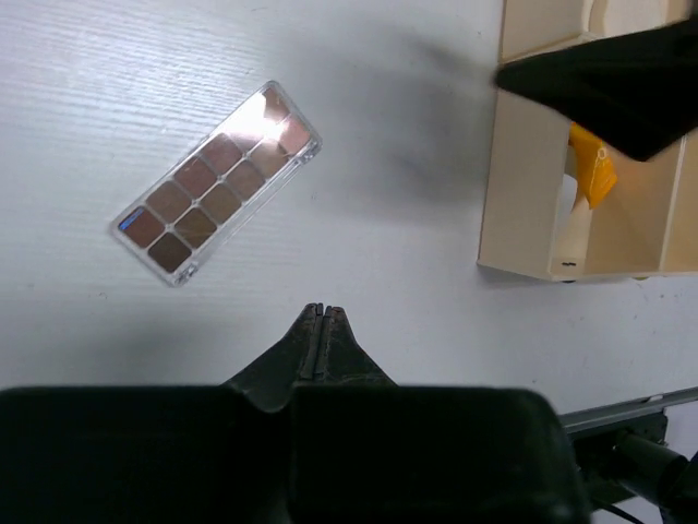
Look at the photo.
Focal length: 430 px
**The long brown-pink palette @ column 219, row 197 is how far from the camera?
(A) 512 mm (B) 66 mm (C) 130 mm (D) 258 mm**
D

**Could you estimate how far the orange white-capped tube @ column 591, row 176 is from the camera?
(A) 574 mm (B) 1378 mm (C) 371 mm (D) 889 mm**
C

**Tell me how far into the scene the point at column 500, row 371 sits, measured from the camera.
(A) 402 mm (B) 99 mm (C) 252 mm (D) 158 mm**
A

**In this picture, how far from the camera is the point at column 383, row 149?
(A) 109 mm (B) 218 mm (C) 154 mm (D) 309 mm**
D

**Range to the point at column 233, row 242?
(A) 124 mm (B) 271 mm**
B

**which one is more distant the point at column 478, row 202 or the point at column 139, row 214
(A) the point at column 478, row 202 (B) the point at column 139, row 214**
A

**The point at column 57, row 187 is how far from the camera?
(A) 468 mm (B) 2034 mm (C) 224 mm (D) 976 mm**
C

